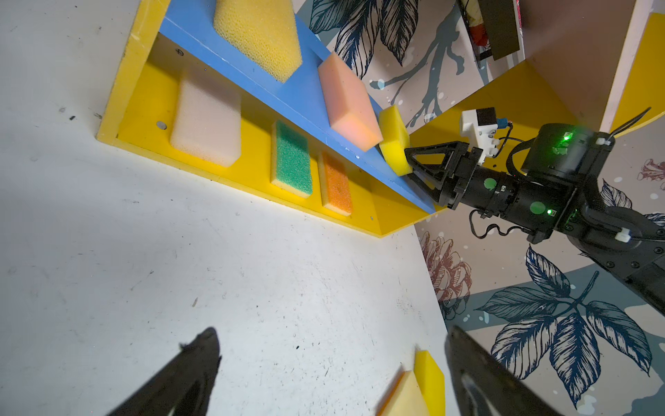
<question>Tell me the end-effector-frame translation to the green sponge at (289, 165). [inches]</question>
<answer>Left 2.4 in, down 1.1 in, forward 11.5 in</answer>
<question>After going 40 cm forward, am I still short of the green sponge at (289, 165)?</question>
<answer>No</answer>
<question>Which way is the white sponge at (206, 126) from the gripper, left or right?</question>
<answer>Left</answer>
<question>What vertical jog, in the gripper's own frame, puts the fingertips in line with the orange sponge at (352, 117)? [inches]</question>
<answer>Up 2.0 in</answer>
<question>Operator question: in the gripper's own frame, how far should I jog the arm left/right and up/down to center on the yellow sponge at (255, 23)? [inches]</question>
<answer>Left 2.2 in, up 4.8 in</answer>
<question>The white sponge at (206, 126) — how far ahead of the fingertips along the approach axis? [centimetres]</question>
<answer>21.9 cm</answer>
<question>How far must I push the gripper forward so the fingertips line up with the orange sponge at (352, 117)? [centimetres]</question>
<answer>21.3 cm</answer>
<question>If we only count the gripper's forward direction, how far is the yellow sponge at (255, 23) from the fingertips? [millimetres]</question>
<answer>163 mm</answer>
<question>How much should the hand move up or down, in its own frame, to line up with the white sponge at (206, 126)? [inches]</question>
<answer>Up 1.6 in</answer>
